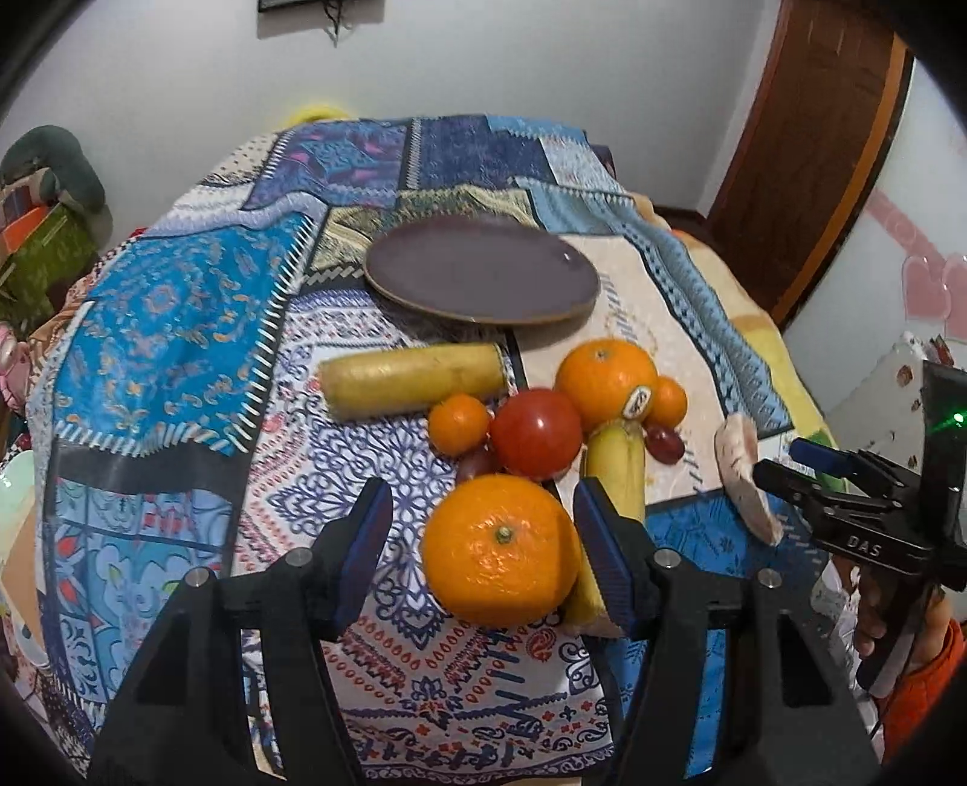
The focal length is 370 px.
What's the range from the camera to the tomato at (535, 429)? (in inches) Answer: 7.2 in
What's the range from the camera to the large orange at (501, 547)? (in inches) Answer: 5.1 in
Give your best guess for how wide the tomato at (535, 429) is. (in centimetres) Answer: 4.8 cm
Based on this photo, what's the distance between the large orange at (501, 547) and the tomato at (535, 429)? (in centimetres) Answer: 6.8 cm
